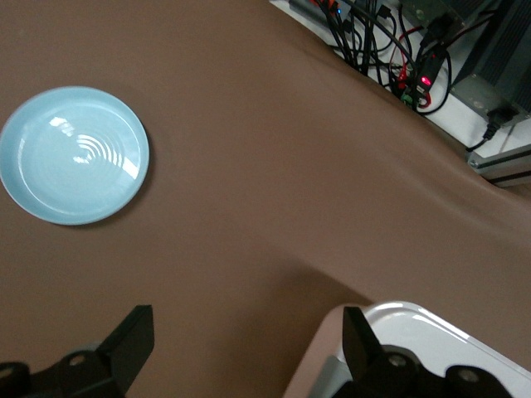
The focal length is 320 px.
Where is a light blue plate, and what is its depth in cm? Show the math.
Location: (75, 148)
Endpoints: (74, 87), (74, 224)
Size in the image = 224 - 87 = 137 px
Real size ~ 18.6 cm
Depth = focal length * real size / size in the image = 320 * 18.6 / 137 = 43.4 cm
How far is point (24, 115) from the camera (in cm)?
42.0
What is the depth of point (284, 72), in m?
0.500
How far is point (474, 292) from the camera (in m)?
0.502
